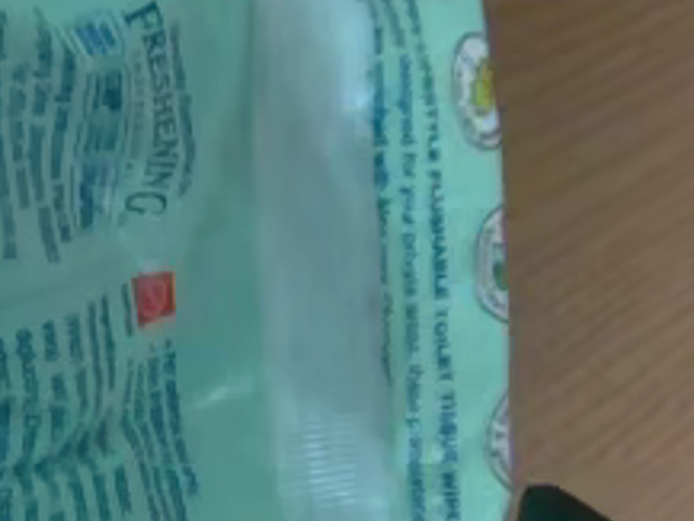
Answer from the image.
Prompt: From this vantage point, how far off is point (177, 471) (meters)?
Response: about 0.096m

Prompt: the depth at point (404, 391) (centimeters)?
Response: about 11.0cm

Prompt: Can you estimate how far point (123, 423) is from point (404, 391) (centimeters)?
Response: about 3.1cm

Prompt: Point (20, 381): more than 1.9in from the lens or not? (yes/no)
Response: yes

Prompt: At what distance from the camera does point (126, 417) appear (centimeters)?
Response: about 9.2cm

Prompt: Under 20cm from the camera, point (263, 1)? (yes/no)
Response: yes

